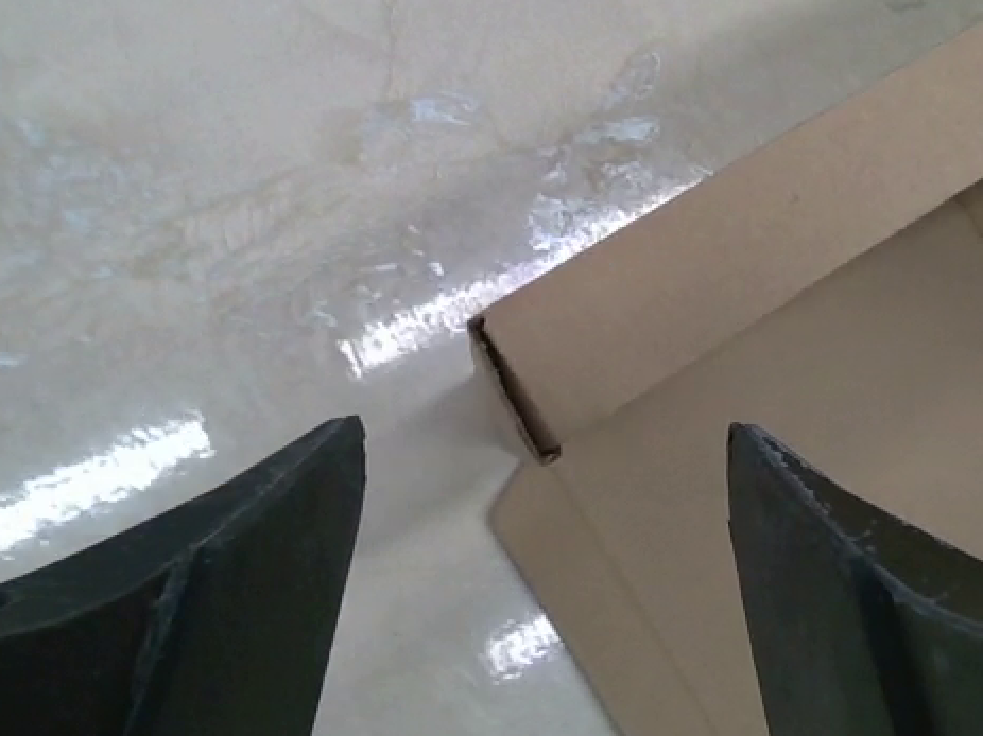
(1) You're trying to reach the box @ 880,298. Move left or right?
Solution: right
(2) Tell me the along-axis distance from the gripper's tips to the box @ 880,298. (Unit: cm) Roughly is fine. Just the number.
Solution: 14
